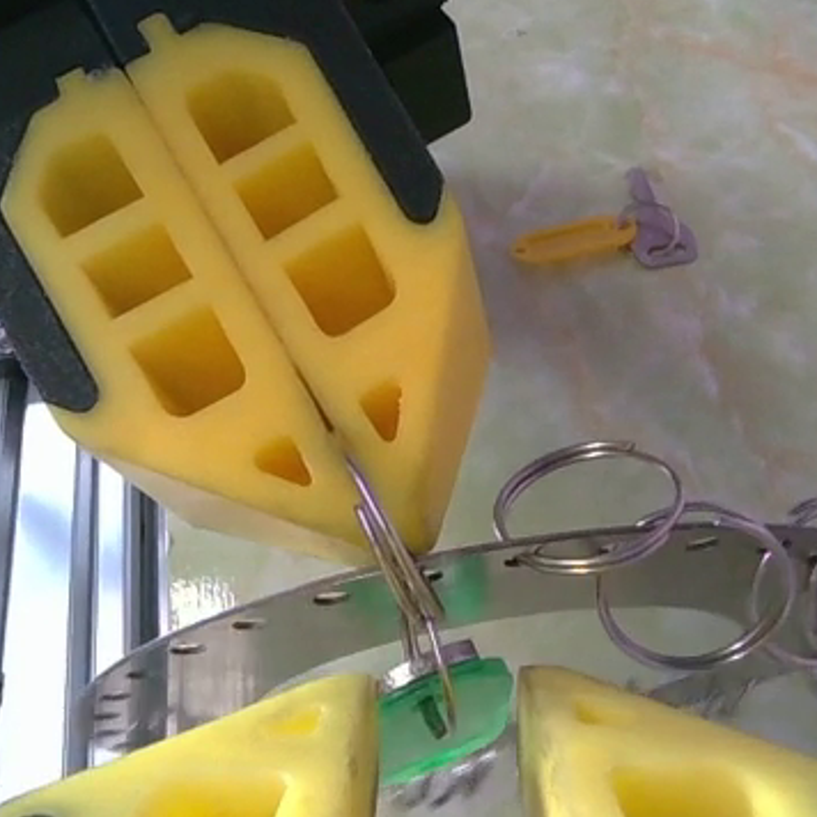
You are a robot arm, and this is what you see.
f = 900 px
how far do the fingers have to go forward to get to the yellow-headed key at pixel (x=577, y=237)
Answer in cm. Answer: 26.6 centimeters
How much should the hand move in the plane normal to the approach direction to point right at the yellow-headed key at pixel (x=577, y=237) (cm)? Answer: right: 5.4 centimeters, then down: 2.8 centimeters
